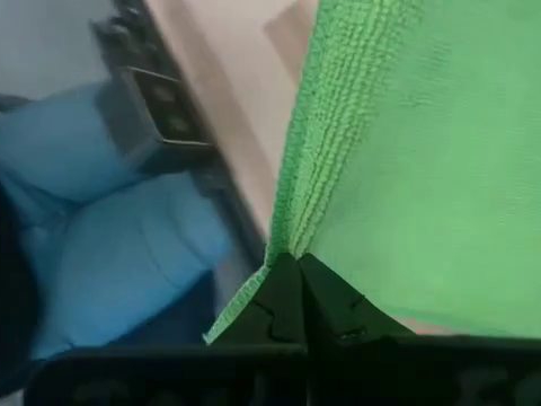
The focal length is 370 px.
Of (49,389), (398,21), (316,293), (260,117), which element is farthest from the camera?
(260,117)

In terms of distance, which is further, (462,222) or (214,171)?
(214,171)

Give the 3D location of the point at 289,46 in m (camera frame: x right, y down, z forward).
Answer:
(0.010, -0.084, 0.196)

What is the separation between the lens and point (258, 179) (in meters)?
0.206

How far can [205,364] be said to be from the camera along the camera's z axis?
0.114 ft

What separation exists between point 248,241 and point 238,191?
3.0 centimetres

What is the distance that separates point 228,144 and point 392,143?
3.63 inches

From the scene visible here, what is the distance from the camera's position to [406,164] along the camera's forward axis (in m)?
0.169

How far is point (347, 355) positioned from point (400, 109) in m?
0.132

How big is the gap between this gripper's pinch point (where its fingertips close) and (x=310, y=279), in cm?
2.3

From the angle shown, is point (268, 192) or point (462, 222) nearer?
point (462, 222)

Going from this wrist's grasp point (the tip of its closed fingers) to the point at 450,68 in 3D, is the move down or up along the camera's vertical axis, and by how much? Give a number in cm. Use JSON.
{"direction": "up", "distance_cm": 7.8}

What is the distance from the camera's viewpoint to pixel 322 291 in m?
0.079

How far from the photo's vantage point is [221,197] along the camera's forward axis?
21.6cm

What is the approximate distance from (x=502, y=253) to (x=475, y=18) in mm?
102

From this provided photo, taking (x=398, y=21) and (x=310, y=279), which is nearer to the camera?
(x=310, y=279)

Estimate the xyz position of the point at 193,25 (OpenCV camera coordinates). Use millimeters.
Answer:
(-47, -107, 218)

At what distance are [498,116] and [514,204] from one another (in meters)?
0.039

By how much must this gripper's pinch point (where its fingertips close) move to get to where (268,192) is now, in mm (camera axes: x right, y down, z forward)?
(-7, -25, 95)

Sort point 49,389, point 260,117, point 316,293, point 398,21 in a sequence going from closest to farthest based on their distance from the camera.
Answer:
1. point 49,389
2. point 316,293
3. point 398,21
4. point 260,117

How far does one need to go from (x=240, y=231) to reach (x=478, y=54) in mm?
143

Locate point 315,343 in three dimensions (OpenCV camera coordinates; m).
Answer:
(0.009, 0.030, 0.079)

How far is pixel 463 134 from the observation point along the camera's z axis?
0.165 meters

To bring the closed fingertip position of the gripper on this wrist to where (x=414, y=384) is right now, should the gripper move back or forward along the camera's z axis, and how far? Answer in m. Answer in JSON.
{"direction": "back", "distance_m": 0.068}

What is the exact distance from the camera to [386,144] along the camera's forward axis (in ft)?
0.551

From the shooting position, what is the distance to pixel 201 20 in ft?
0.709

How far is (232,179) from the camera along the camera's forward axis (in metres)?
0.213
